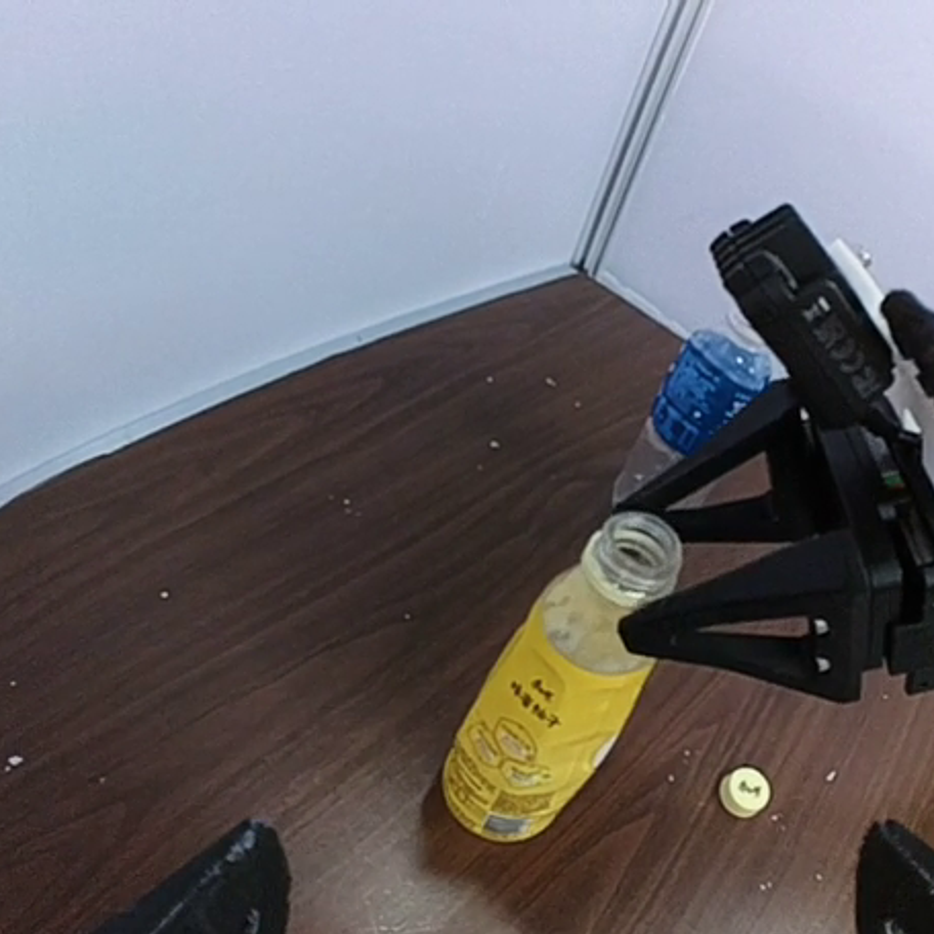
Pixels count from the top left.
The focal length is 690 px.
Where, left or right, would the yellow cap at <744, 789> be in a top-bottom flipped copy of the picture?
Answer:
right
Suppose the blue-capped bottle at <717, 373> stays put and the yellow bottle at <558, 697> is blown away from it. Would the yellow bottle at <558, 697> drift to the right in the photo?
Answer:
no
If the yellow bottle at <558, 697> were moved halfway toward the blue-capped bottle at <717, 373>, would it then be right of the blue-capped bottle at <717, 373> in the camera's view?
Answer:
no
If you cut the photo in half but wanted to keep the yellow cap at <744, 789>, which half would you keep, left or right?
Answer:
right
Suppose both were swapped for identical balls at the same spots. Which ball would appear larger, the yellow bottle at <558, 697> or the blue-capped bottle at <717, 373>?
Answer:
the yellow bottle
